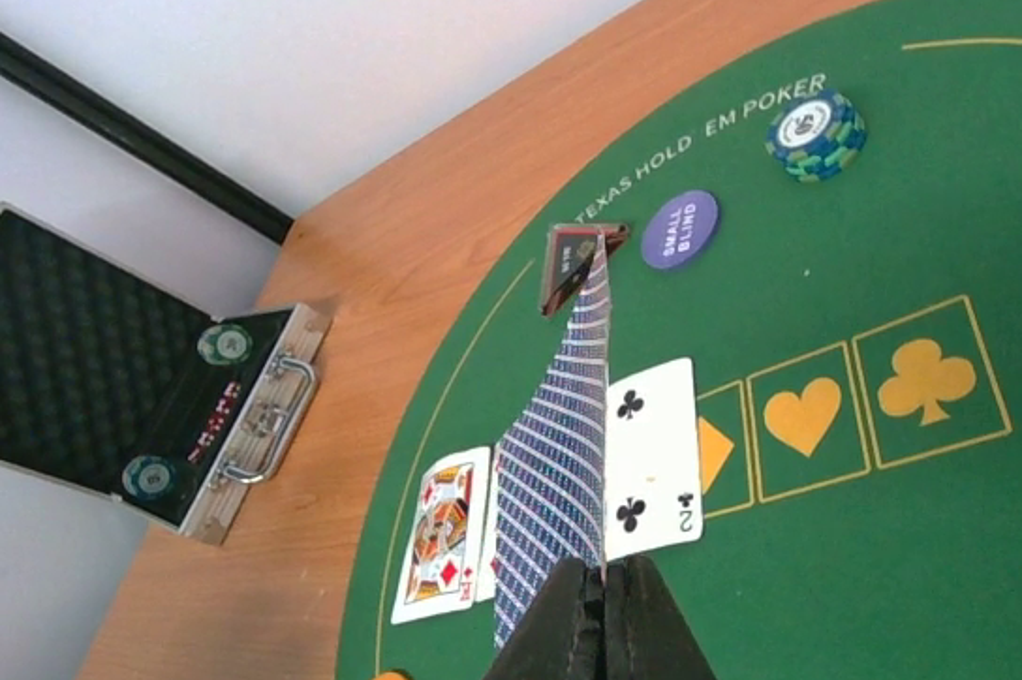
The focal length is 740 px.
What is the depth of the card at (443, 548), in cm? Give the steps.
Actual size ~ 8.5 cm
Endpoints: (430, 614), (463, 450)
Size in the image = sqrt((463 - 430)**2 + (614 - 450)**2) = 167 px
Distance = focal length * actual size / size in the image = 740 * 8.5 / 167 = 37.7 cm
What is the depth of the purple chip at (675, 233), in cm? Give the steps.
Actual size ~ 4.6 cm
Endpoints: (647, 262), (712, 197)
Size in the image = sqrt((712 - 647)**2 + (262 - 197)**2) = 92 px
Distance = focal length * actual size / size in the image = 740 * 4.6 / 92 = 37.0 cm
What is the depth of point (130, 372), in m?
0.71
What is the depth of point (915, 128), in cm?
30.8
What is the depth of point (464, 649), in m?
0.33
